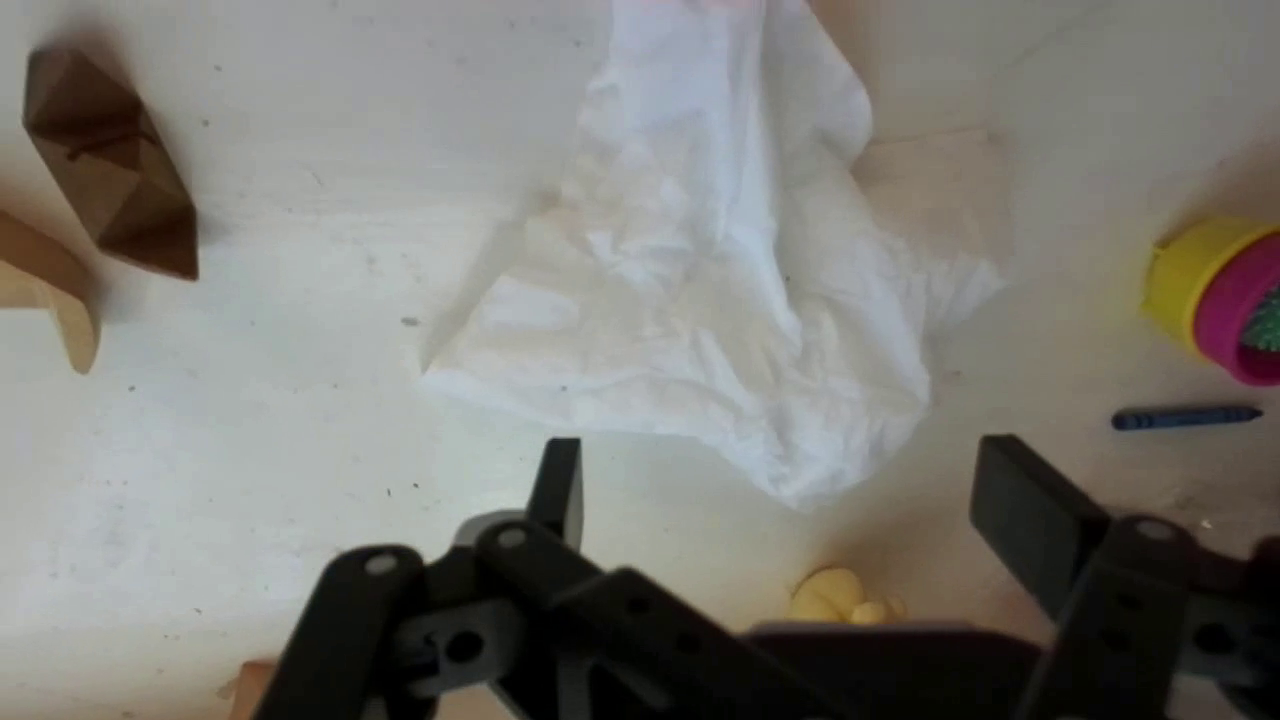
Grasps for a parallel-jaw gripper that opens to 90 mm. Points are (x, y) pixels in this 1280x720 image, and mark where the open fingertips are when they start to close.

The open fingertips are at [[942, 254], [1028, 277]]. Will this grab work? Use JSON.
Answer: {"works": true}

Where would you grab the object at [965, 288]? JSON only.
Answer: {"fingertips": [[937, 271], [1001, 305]]}

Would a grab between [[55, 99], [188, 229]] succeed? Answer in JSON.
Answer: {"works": false, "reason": "too_narrow"}

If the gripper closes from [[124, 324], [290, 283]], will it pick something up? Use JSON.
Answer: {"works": false, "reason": "misses"}

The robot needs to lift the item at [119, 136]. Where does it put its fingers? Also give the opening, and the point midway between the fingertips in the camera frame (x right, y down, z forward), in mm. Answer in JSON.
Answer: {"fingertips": [[45, 185], [204, 150]], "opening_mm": 44, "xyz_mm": [-148, -56, 209]}

